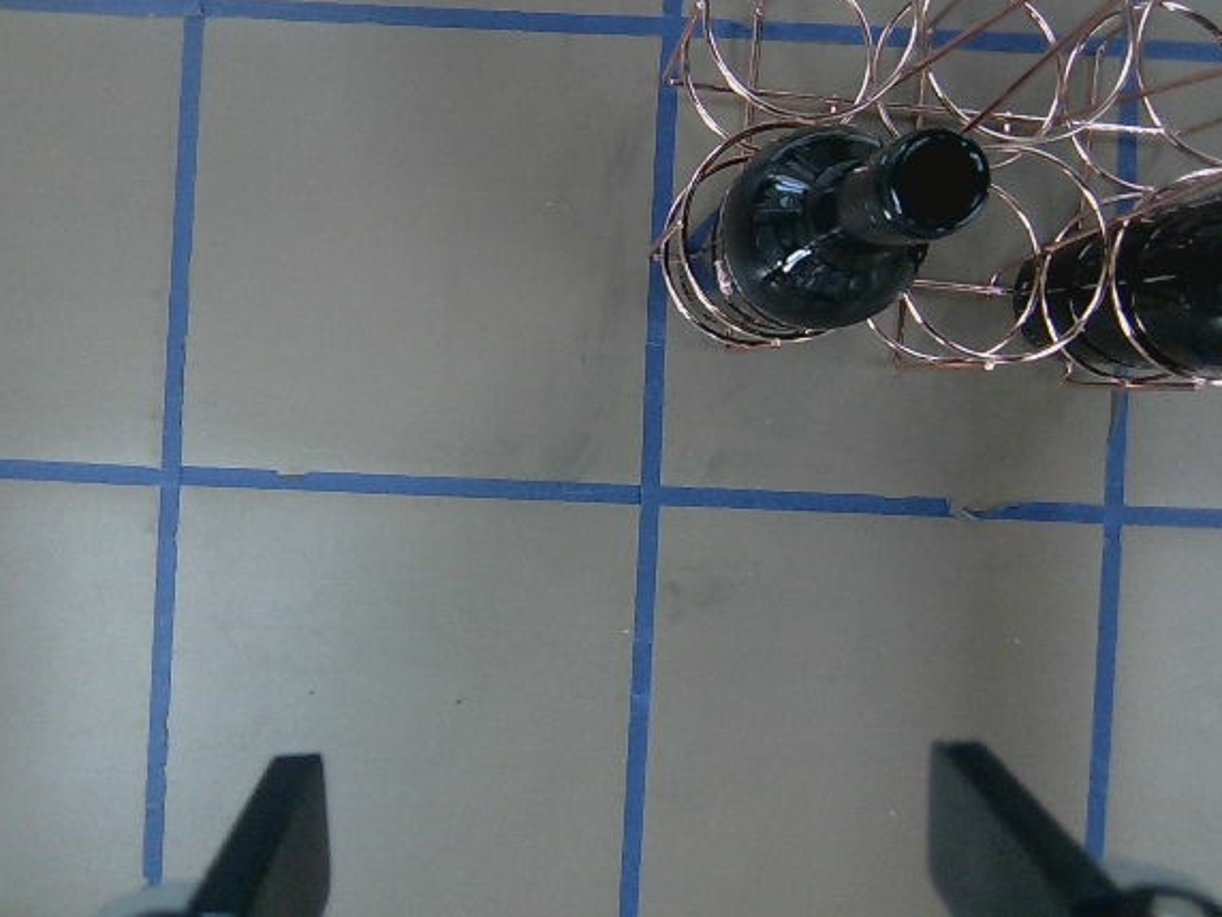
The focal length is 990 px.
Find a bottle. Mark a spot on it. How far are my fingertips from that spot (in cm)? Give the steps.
Where the fingertips would meet: at (622, 769), depth ≈ 16.0 cm
Bottle: at (825, 227), depth ≈ 30.7 cm
Ahead = object depth - fingertip depth = 30.7 - 16.0 = 14.7 cm
Right of the fingertips ≈ 7.3 cm
Down from the fingertips ≈ -11.3 cm
Distance = √(ahead² + right² + down²) = √(14.7² + 7.3² + (-11.3)²) = 19.9 cm
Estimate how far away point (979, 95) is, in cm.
50.4
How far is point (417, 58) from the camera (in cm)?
50.2
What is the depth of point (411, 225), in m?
0.503
